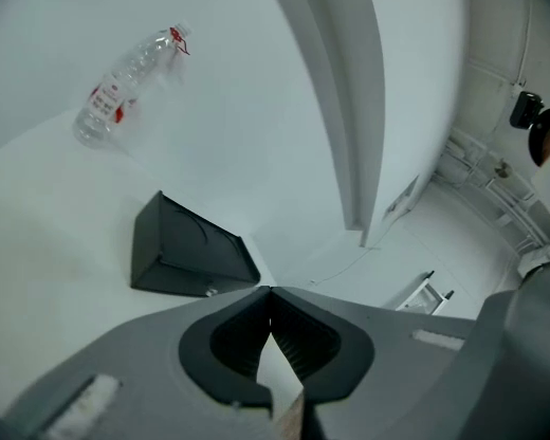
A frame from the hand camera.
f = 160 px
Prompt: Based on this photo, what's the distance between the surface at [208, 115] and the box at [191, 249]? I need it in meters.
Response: roughly 0.341 m

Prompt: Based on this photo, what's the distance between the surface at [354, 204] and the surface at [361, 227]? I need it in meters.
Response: roughly 0.403 m

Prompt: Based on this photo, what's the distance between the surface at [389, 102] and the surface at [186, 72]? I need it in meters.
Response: roughly 0.605 m

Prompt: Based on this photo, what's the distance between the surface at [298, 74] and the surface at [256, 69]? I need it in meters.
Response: roughly 0.136 m

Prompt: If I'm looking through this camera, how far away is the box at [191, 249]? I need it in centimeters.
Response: Depth: 22.6 cm.

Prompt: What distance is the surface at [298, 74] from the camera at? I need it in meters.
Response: The camera is 0.367 m from the surface at [298, 74].

